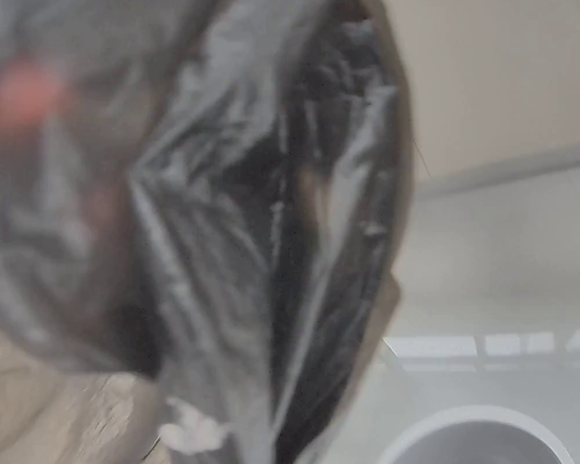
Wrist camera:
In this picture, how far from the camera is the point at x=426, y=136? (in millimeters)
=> 620 millimetres from the camera.
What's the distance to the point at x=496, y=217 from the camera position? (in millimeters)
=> It's roughly 657 millimetres from the lens.
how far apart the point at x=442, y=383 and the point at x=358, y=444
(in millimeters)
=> About 202 millimetres.
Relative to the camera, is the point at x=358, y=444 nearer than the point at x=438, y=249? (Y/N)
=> Y.
